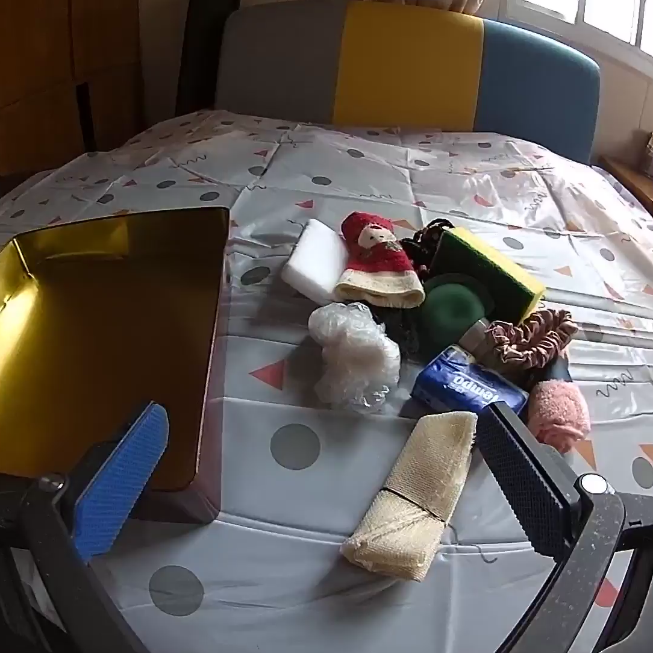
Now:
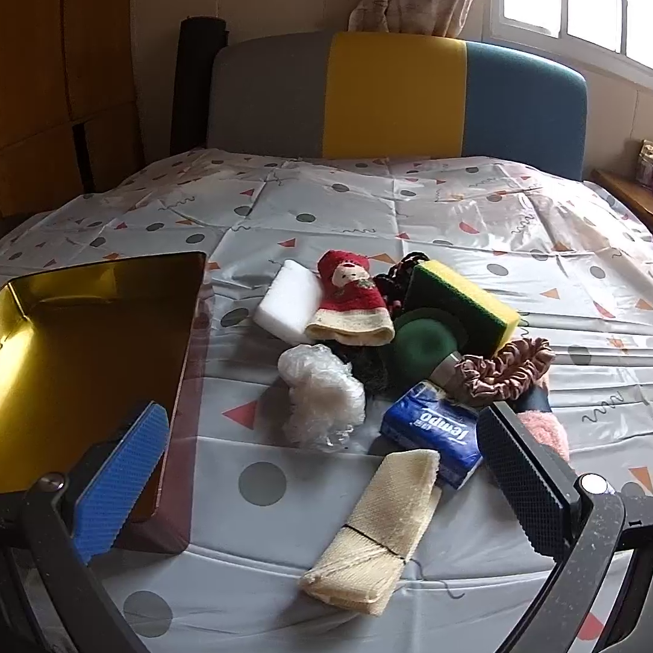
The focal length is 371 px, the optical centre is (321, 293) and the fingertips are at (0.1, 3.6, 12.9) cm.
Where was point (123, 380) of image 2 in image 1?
[138, 339]
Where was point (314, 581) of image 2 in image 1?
[360, 546]
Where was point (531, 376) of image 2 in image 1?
[556, 346]
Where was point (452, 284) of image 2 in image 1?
[481, 251]
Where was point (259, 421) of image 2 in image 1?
[288, 382]
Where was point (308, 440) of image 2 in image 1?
[343, 400]
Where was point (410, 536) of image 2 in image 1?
[450, 498]
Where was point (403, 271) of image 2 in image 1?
[428, 237]
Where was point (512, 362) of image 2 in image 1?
[538, 331]
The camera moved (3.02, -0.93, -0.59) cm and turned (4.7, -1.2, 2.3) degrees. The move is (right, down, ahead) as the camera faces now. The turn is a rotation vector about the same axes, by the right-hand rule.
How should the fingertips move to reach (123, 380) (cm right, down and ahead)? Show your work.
In image 1: (138, 339)
Lens distortion: too large to triangulate
Depth by eye ≈ 27.7 cm
Right of the camera ≈ -16.9 cm
Down from the camera ≈ 7.4 cm
Offset = (right, down, depth) − fingertips = (-16.9, 7.4, 27.7) − (0.1, 3.6, 12.9) = (-17.0, 3.8, 14.8) cm
Would the fingertips close on that exact spot? no
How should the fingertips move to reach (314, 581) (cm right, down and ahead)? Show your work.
In image 1: (360, 546)
Lens distortion: too large to triangulate
Depth by eye ≈ 14.3 cm
Right of the camera ≈ -0.3 cm
Down from the camera ≈ 14.2 cm
Offset = (right, down, depth) − fingertips = (-0.3, 14.2, 14.3) − (0.1, 3.6, 12.9) = (-0.4, 10.6, 1.4) cm
Would the fingertips close on that exact spot? no
